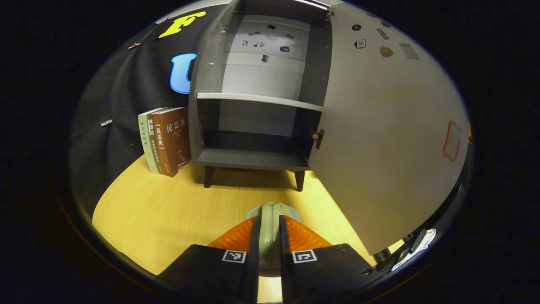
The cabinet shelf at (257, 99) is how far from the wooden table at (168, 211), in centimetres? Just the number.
45.7

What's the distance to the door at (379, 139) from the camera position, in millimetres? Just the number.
172

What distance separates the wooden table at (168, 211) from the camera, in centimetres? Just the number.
30.2

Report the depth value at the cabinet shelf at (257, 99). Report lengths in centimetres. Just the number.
30.9

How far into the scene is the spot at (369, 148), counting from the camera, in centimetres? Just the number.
19.6

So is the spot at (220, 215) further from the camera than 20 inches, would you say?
nope

